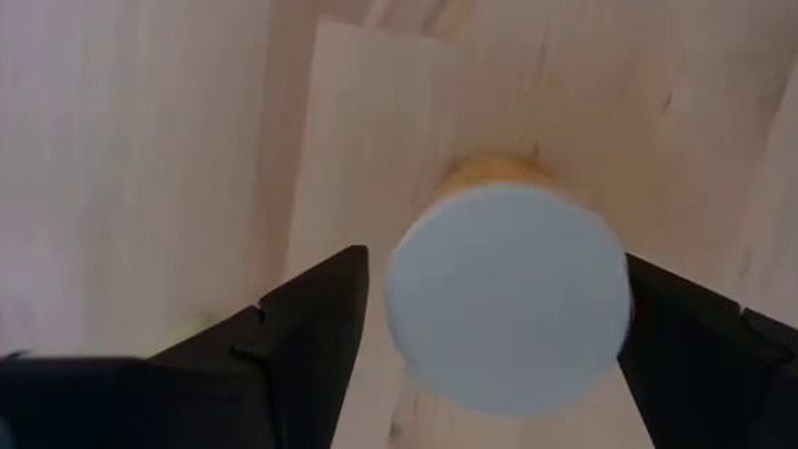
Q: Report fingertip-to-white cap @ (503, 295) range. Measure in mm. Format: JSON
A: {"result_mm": 25}
